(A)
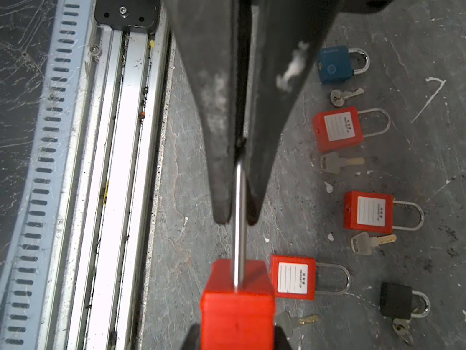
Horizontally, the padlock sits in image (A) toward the right.
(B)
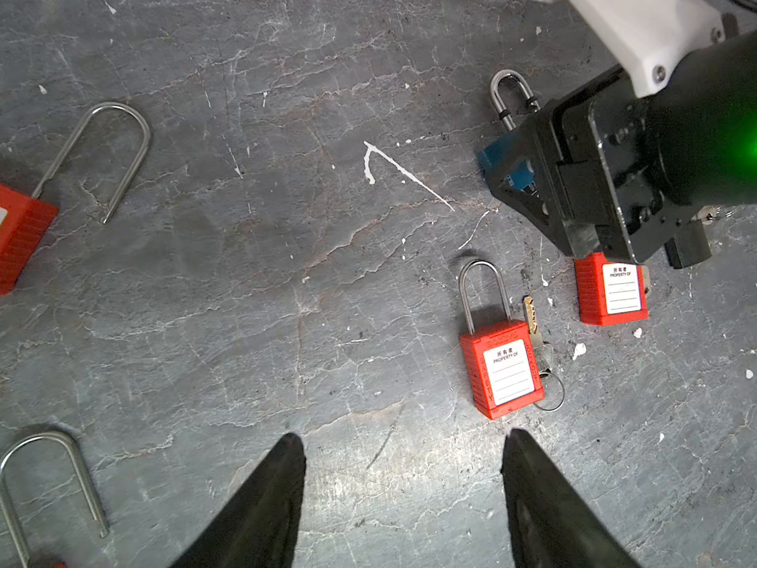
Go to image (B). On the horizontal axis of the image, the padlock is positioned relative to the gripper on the right.
